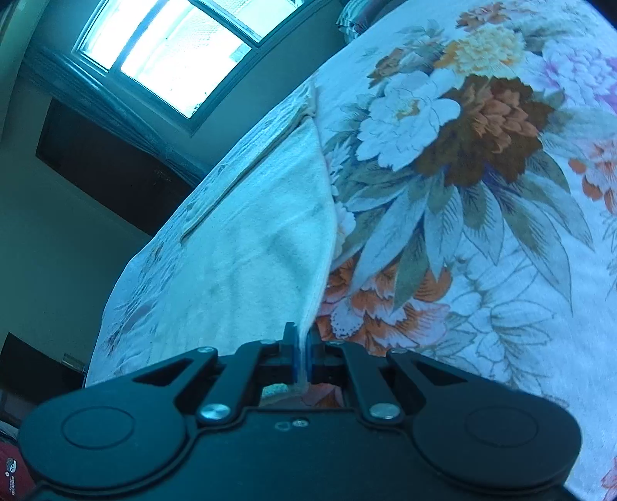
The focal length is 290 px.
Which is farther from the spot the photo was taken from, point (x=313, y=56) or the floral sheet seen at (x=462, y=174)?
point (x=313, y=56)

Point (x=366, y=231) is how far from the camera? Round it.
0.2 m

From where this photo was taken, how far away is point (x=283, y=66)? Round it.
1.8 m

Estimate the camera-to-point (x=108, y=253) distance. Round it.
2.4 m

